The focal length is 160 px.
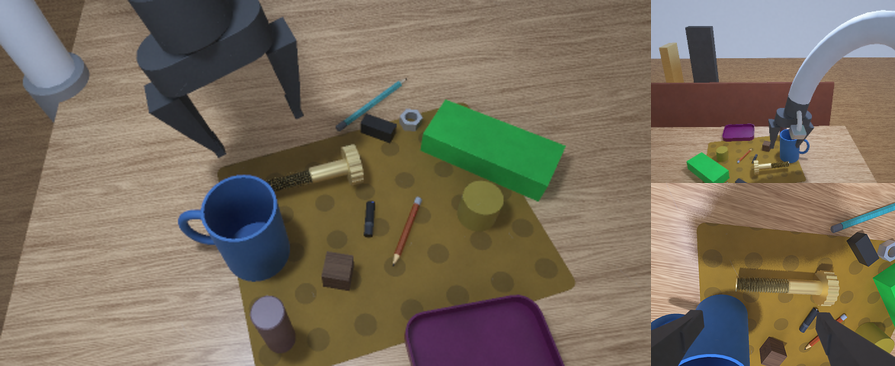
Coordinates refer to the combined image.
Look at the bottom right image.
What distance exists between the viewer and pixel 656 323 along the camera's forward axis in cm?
17.3

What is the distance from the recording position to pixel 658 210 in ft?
0.574

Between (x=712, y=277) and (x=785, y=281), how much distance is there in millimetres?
95

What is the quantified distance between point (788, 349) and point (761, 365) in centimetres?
5.7

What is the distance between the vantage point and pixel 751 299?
0.234 metres

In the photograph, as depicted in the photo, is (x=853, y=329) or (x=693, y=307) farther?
(x=853, y=329)

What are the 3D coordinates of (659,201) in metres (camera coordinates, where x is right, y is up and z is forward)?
(-0.121, 0.078, 0.172)

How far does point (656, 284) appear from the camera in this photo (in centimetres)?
20.4

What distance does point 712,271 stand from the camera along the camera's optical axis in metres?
0.209

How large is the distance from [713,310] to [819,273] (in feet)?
0.466

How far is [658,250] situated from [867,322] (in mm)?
342

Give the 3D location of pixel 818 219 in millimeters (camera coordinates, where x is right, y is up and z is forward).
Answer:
(58, 71, 208)

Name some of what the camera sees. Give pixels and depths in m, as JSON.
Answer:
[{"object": "pencil", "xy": [817, 338], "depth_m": 0.278}, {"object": "cube", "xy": [772, 352], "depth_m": 0.240}, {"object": "nut", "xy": [884, 250], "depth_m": 0.227}, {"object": "mug", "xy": [717, 333], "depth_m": 0.154}, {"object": "block", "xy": [863, 249], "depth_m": 0.213}, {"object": "battery", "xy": [809, 320], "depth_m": 0.255}]

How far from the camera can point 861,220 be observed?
0.687 ft

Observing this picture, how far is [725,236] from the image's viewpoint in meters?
0.196

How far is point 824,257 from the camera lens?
0.229 meters

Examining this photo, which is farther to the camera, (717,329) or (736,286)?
(736,286)

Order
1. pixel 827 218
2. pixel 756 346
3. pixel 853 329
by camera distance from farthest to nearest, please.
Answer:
pixel 853 329, pixel 756 346, pixel 827 218
